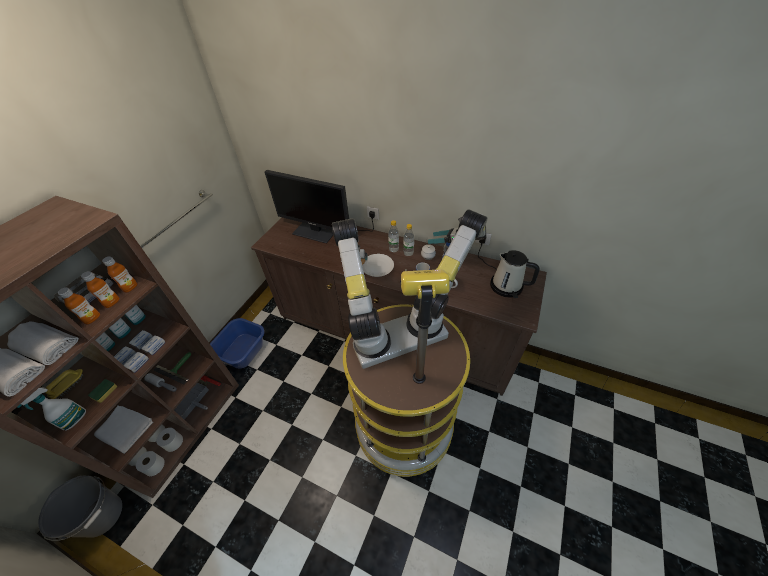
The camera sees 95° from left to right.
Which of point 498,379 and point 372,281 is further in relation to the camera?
point 498,379

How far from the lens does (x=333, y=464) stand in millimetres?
2124

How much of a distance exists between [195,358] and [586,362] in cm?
262.3

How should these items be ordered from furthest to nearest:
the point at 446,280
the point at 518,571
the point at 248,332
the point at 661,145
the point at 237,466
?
the point at 248,332 > the point at 237,466 > the point at 518,571 > the point at 661,145 > the point at 446,280

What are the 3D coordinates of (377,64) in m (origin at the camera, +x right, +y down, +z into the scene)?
(-0.031, -1.052, 1.648)

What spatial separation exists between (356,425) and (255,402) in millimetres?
787

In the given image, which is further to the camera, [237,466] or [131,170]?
[237,466]

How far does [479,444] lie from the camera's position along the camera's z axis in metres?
2.18

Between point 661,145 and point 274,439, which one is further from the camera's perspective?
point 274,439

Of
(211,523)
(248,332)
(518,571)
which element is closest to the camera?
(518,571)

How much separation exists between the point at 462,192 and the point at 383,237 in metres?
0.61

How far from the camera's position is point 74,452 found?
5.015ft

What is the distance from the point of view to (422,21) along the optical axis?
1.46m

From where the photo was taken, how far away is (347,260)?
1.43m

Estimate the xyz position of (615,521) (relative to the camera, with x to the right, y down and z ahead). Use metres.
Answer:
(1.247, 1.258, 1.885)

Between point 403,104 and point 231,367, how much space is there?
2.13m

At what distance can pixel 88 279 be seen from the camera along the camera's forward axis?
4.800 feet

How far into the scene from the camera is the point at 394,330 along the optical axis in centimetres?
162.8

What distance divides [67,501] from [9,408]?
3.352ft

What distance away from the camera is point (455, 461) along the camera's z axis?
2114 millimetres

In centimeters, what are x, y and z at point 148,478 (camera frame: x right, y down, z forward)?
(-139.2, 112.6, 206.9)

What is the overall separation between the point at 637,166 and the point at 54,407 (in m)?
2.69

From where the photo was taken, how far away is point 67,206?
58.02 inches
